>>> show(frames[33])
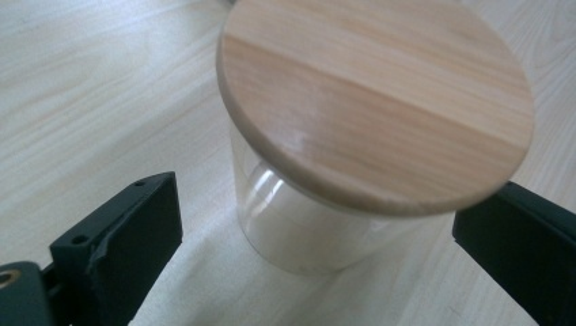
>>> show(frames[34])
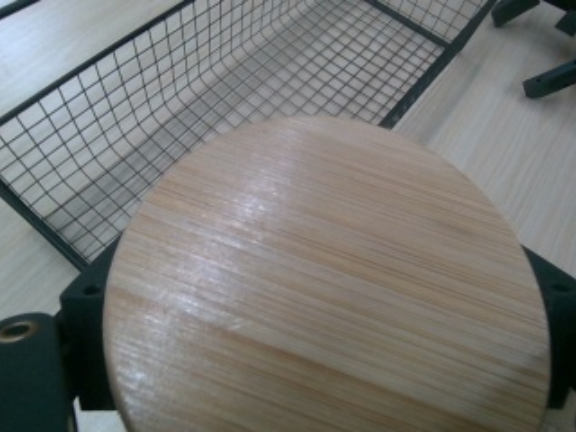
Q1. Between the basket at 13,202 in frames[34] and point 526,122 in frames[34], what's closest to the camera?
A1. the basket at 13,202 in frames[34]

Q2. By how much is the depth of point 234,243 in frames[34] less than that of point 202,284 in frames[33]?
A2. 4.8 centimeters

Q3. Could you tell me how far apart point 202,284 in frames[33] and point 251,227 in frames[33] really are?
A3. 3.1 centimeters

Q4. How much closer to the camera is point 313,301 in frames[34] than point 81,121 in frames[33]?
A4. 7.8 centimeters

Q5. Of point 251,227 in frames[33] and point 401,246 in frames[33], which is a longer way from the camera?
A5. point 401,246 in frames[33]

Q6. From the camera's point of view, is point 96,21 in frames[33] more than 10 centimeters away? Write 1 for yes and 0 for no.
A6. 1

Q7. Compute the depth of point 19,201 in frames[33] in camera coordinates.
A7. 12.1 centimeters

